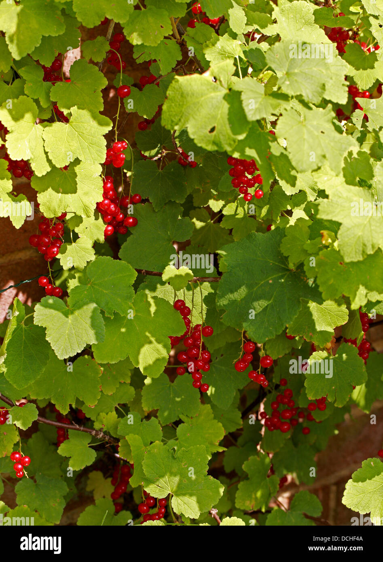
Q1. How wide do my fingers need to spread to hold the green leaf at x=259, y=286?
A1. Approximately 8.1 cm.

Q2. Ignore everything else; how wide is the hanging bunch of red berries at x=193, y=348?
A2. Approximately 3.6 cm.

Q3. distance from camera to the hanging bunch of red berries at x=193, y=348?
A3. Approximately 48.8 cm.

